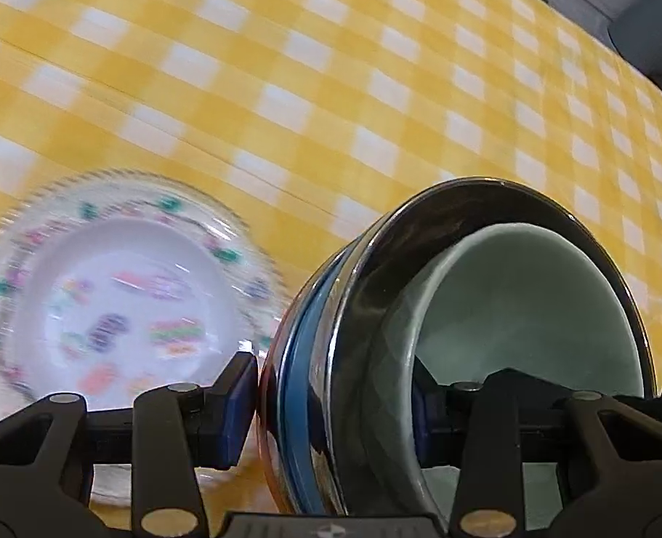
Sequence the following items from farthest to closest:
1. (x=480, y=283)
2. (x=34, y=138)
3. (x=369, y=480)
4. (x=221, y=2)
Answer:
(x=221, y=2) > (x=34, y=138) > (x=480, y=283) > (x=369, y=480)

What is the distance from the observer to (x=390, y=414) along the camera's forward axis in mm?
109

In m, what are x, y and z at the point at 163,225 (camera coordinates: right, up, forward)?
(-0.073, 0.019, 0.231)

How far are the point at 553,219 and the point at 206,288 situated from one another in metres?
0.144

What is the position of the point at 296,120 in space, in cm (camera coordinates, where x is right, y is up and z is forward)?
(-2.0, 8.7, 31.2)

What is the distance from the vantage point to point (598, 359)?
15.7 cm

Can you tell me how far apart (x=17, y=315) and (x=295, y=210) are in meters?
0.153

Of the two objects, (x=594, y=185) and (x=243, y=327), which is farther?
(x=594, y=185)

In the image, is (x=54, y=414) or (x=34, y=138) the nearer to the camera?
(x=54, y=414)

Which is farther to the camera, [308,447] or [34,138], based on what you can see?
[34,138]

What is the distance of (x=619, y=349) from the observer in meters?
0.154

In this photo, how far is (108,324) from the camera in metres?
0.210

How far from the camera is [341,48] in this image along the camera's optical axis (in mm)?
350

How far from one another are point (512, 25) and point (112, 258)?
16.67 inches

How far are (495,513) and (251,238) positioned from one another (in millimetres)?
224

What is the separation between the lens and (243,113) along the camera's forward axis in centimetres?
29.9

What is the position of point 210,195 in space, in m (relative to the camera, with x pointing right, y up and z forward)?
(-0.062, 0.038, 0.272)

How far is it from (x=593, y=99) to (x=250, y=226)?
0.383m

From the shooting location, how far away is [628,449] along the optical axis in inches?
3.15

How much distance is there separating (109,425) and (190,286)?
14.1 cm

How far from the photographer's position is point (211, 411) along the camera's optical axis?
0.105 m

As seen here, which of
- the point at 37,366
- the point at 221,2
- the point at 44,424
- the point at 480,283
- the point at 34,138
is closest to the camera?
the point at 44,424

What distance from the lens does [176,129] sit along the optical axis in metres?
0.278
